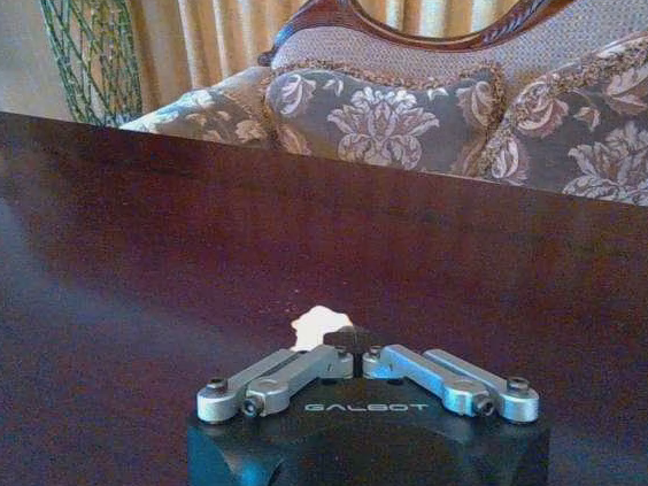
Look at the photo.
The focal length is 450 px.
depth from camera for the spot at <47, 84>
Use millimetres. Just the number. Answer: 2421
camera to the spot at <218, 18> distance pls
Use millimetres. Just the number. Answer: 2130
Of the two, the spot at <8, 309> and the spot at <563, 344>, which is closest to the camera? Answer: spot at <563, 344>
If you measured straight from the spot at <563, 344> to the spot at <47, 84> with a ruler, what would you get in millimetres? Just the number. Answer: 2880
Depth reading at the spot at <44, 7> in millimetres? Just the number. Answer: 1621
